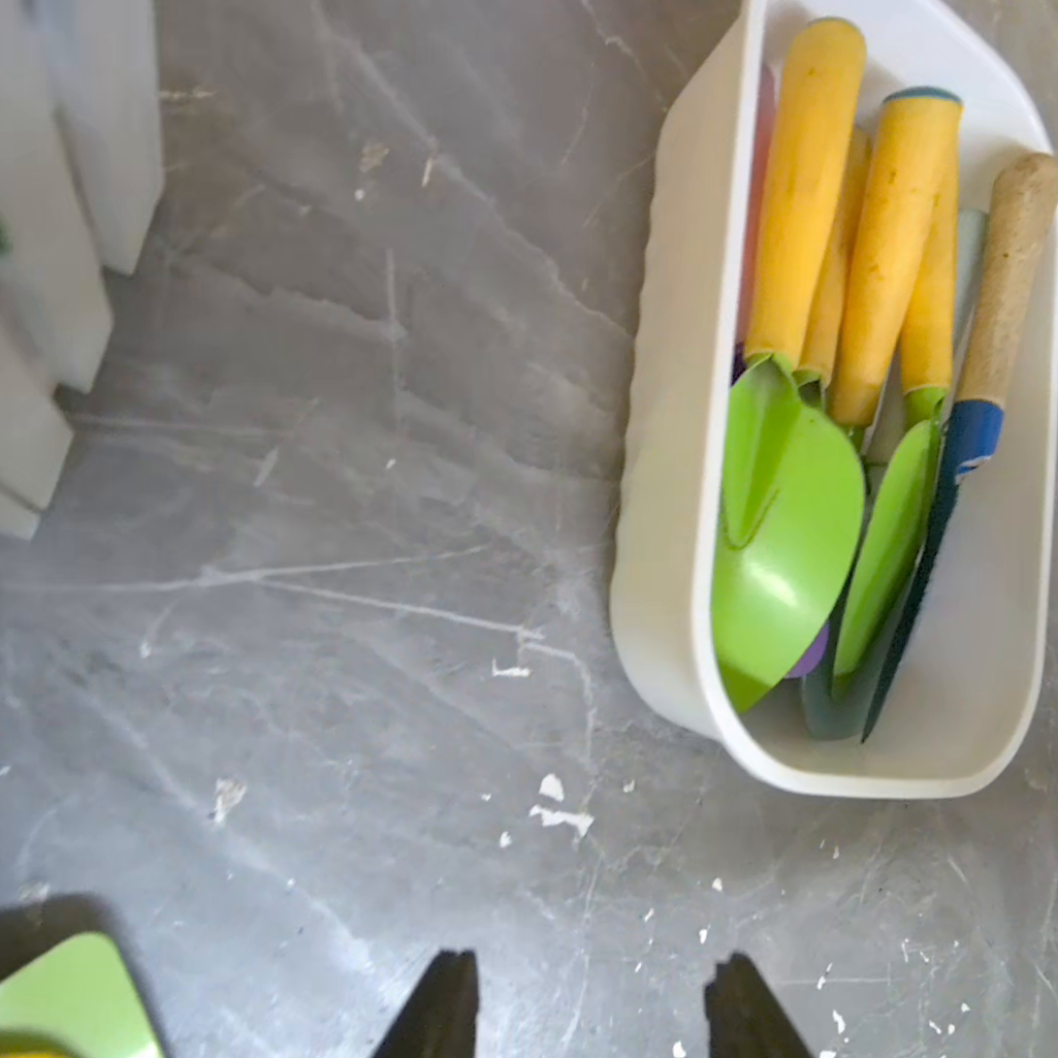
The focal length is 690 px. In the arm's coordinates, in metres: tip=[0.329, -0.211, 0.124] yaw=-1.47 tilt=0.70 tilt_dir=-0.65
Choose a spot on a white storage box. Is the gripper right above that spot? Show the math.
White storage box: pixel (668, 449)
Going straight down, the gripper lands at: (369, 798)
Gap right in the picture: about 0.074 m
Gap up in the picture: about 0.093 m
Picture right, in the arm's axes = (cos(yaw), sin(yaw)) = (cos(-1.47), sin(-1.47)) = (0.101, -0.995)
Picture up, in the arm's axes = (-sin(yaw), cos(yaw)) = (0.995, 0.101)
Move = gap right * picture right + gap up * picture up = 0.074 * (0.101, -0.995) + 0.093 * (0.995, 0.101) = (0.100, -0.064) m
Goal = tip + move = (0.329, -0.211) + (0.100, -0.064) = (0.429, -0.275) m
Distance to move = sqrt(0.100^2 + (-0.064)^2) = 0.119 m
Lined up (within 0.02 m)? 0.119 >= 0.02, so no
